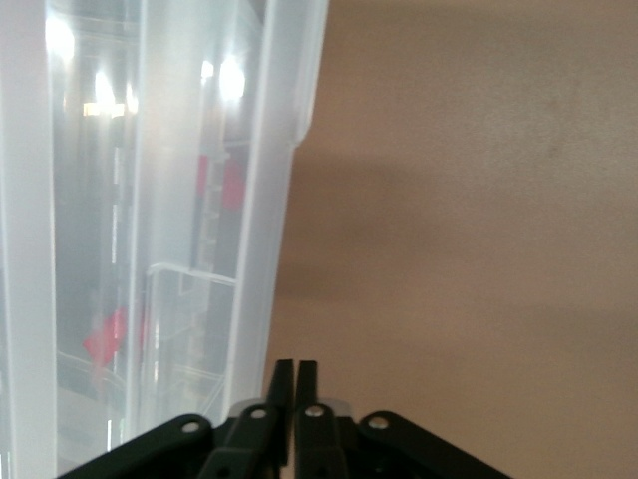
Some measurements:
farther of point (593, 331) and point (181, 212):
point (593, 331)
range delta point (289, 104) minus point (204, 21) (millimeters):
-45
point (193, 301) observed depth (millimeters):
248
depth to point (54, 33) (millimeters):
211
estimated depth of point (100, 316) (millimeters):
247
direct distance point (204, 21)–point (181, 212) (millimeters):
115
